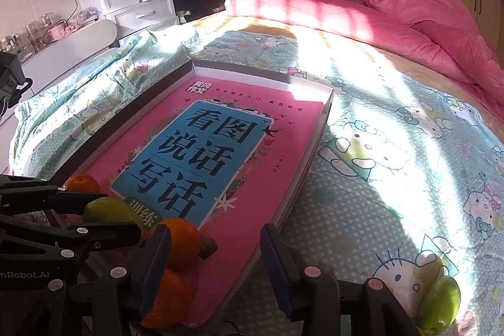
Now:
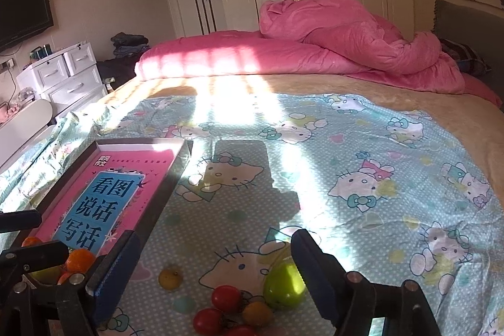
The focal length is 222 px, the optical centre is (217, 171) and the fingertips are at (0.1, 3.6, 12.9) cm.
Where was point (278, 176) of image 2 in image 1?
[427, 171]
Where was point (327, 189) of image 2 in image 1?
[462, 203]
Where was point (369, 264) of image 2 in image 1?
[483, 296]
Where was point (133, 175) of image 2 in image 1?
[253, 116]
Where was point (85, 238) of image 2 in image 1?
[175, 196]
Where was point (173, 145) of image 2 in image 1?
[314, 91]
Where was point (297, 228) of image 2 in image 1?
[445, 241]
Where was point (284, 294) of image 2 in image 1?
[443, 321]
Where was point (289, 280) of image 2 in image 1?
[452, 308]
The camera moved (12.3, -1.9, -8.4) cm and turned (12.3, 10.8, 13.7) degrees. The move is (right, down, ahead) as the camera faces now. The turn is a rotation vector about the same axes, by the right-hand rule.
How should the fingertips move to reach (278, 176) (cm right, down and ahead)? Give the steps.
In image 1: (427, 171)
Lens distortion: too large to triangulate
Depth by eye ~ 30.3 cm
Right of the camera ~ 8.6 cm
Down from the camera ~ 0.6 cm
From the fingertips = (right, down, depth) - fingertips = (8.6, 0.6, 30.3) - (0.1, 3.6, 12.9) = (8.5, -3.0, 17.4) cm
Between the fingers? no
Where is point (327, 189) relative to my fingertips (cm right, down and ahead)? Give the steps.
In image 1: (462, 203)
Lens distortion: too large to triangulate
Depth by eye ~ 26.6 cm
Right of the camera ~ 14.4 cm
Down from the camera ~ 2.3 cm
From the fingertips = (right, down, depth) - fingertips = (14.4, 2.3, 26.6) - (0.1, 3.6, 12.9) = (14.3, -1.3, 13.7) cm
Between the fingers? no
